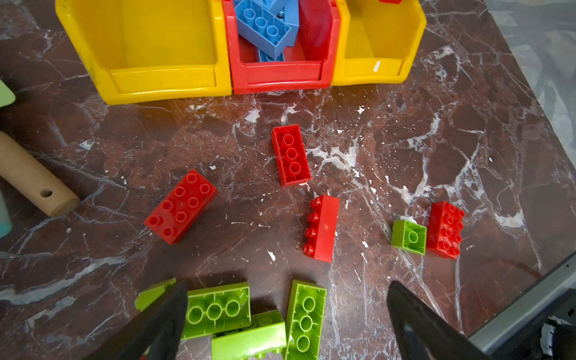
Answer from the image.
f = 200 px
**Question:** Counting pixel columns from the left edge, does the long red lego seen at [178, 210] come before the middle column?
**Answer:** yes

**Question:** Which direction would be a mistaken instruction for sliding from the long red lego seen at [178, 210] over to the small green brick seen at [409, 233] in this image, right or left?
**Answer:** left

